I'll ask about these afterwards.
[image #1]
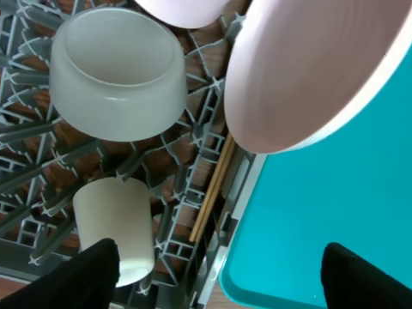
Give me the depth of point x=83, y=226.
25.4 cm.
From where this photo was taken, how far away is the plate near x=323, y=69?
17.4 cm.
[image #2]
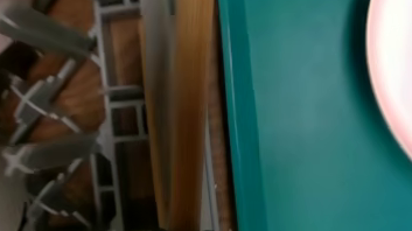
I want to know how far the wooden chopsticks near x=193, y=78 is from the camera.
7.8 cm.
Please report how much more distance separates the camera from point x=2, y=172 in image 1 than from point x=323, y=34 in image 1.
13.6 cm.
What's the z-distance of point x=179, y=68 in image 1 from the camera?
22.3 cm.
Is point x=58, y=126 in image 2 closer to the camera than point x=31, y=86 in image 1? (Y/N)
Y.
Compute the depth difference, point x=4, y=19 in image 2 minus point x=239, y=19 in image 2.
-7.4 cm.
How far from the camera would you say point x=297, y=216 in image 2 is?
21.7 cm.
